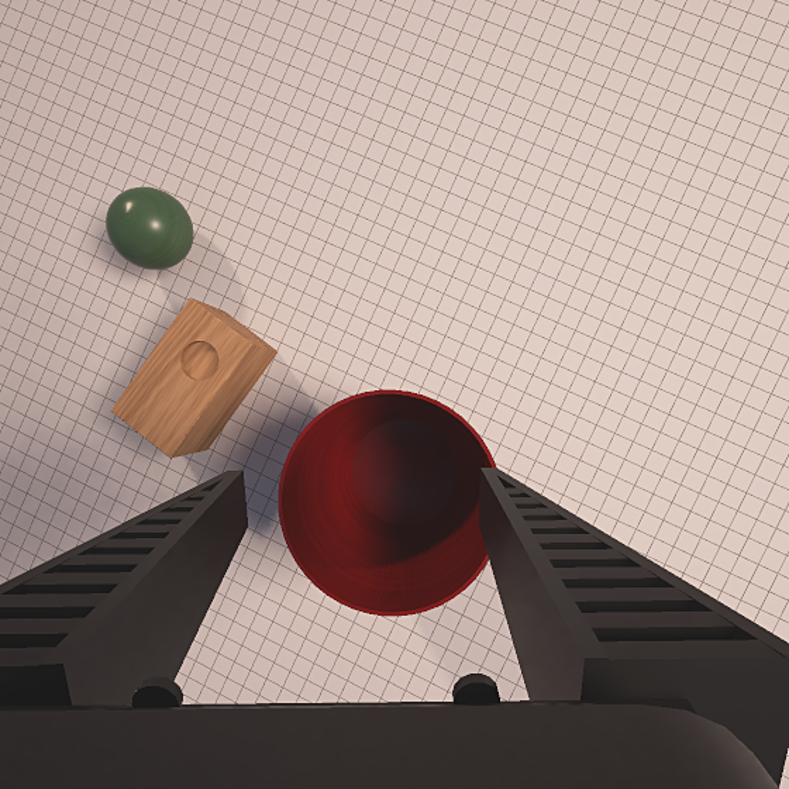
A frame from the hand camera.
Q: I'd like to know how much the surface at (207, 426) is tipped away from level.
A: About 90 degrees.
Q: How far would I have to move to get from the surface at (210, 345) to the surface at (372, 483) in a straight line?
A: About 10.5 centimeters.
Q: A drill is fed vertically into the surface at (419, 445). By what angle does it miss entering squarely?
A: About 0 degrees.
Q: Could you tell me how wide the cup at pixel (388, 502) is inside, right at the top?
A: About 7.9 centimeters.
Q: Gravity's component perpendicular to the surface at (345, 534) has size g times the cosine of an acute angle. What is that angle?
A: About 79 degrees.
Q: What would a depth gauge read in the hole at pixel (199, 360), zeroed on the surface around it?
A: About 0.4 centimeters.
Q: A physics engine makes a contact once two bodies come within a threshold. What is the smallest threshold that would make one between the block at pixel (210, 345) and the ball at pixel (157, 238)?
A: About 2.8 centimeters.
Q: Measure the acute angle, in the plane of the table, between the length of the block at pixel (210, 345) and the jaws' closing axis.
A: About 53 degrees.
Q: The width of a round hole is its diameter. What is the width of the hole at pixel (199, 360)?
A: About 1.8 centimeters.
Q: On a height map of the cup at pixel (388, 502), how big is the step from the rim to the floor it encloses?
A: About 7.5 centimeters.
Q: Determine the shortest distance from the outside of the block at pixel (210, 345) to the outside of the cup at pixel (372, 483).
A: About 5.4 centimeters.
